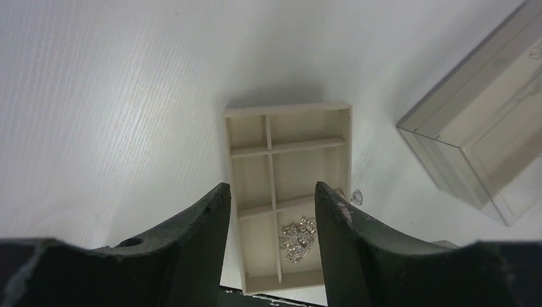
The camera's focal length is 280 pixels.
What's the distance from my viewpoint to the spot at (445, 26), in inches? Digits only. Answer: 13.0
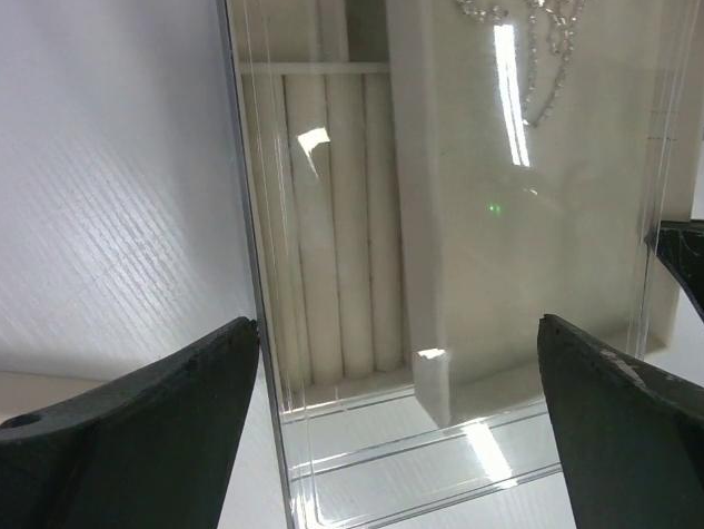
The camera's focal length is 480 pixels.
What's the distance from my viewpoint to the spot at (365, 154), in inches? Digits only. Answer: 8.5
